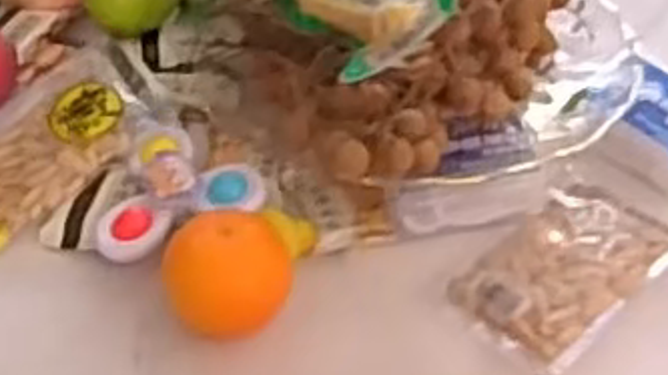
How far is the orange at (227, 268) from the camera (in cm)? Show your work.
Opposite edges: (161, 273), (294, 273)
Real size ~ 6.8 cm
Size in pixels = 294 - 161 = 133 px
Focal length ~ 1330 px
Distance = focal length * real size / size in pixels = 1330 * 6.8 / 133 = 68.0 cm
